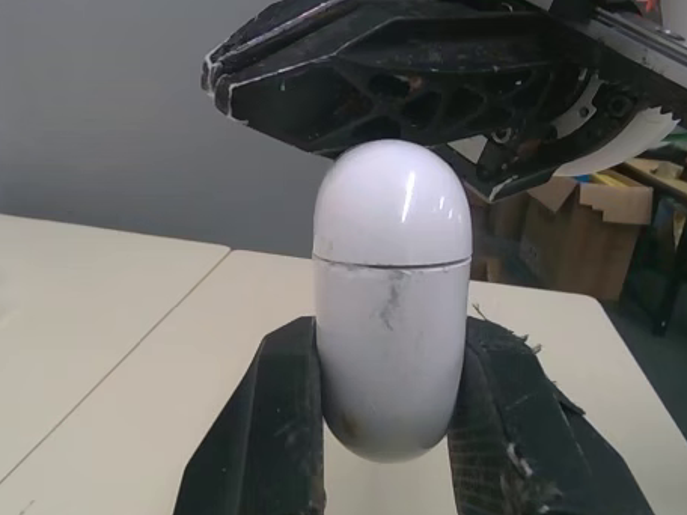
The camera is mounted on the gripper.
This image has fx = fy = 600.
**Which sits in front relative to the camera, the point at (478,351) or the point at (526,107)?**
The point at (478,351)

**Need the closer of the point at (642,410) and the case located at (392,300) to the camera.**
The case located at (392,300)

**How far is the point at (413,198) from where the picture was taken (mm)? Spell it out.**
Seventy-six millimetres

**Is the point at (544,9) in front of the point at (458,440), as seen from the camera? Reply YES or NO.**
NO

